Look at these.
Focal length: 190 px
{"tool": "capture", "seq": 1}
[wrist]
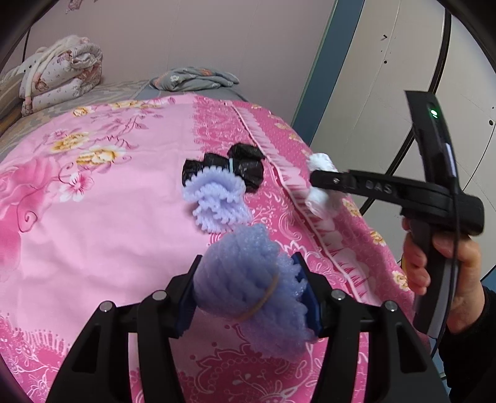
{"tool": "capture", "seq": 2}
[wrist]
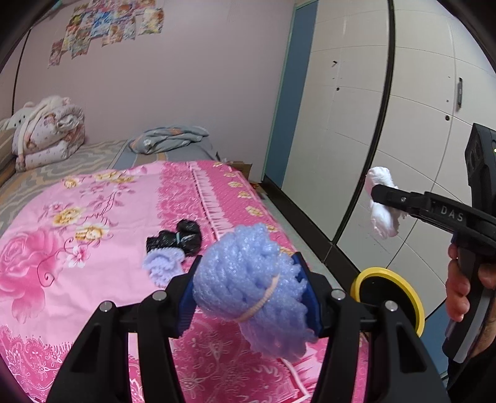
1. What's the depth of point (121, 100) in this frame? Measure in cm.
115.6 cm
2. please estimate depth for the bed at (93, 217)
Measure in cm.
38.8 cm
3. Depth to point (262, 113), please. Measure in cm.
165.3 cm
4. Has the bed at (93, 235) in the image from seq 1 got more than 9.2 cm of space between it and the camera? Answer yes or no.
yes
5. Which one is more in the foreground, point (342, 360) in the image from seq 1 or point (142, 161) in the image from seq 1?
point (342, 360) in the image from seq 1
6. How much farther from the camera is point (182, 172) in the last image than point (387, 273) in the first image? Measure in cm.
48.1 cm
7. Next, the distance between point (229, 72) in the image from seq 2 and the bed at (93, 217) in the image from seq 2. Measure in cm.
158.1 cm
